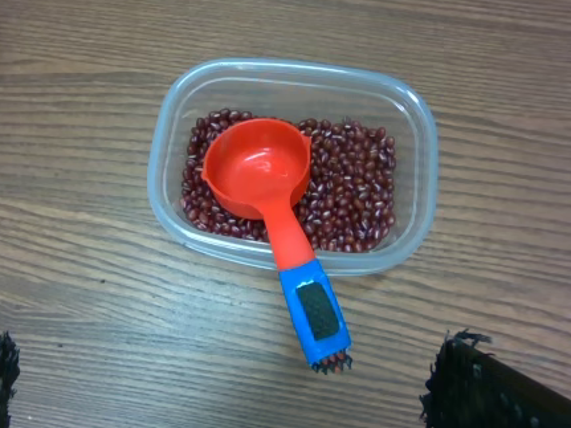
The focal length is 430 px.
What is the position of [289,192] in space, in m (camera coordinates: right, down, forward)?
(0.001, -0.012, 0.240)

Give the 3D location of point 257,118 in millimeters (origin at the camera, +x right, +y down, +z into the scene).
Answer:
(-19, -65, 292)

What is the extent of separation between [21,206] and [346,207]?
23.5 cm

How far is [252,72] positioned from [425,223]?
0.130m

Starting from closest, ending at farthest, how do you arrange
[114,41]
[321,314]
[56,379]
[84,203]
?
1. [321,314]
2. [56,379]
3. [84,203]
4. [114,41]

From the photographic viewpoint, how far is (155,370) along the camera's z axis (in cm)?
28.1

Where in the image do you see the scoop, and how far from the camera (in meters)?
[259, 178], 0.276 meters

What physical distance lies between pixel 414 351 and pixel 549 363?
0.276ft

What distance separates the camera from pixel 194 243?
0.755 feet

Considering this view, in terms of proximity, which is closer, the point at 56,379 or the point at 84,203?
the point at 56,379

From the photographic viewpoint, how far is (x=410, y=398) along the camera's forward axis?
0.947 feet

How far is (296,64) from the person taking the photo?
0.830 ft

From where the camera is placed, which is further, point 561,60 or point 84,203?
point 561,60

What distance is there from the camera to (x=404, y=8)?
1.169 ft

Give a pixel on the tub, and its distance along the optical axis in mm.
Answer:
(411,113), 257 mm

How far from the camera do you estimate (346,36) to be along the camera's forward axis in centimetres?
34.7

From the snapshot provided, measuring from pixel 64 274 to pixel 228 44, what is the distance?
218 mm

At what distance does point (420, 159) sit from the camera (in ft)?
0.833

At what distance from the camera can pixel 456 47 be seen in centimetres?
35.1
